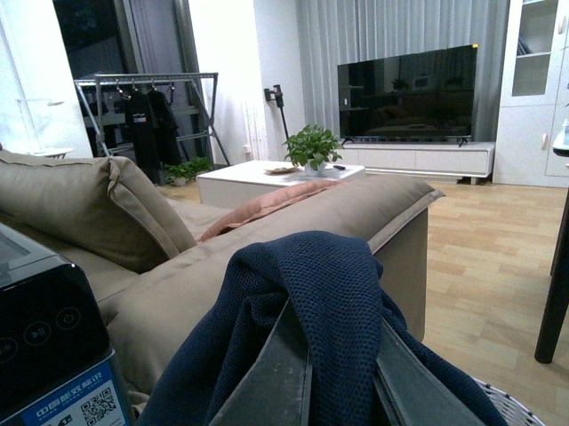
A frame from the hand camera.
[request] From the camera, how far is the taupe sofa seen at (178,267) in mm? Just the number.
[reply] 598
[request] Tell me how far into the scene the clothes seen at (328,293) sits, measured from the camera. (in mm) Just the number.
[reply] 72
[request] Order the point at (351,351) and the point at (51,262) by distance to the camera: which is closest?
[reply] point at (351,351)
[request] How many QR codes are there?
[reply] Just one
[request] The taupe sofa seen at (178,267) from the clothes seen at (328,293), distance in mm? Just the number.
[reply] 562
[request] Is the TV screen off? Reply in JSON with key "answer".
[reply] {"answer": "yes"}
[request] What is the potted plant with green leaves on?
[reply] The potted plant is on the white table behind the sofa.
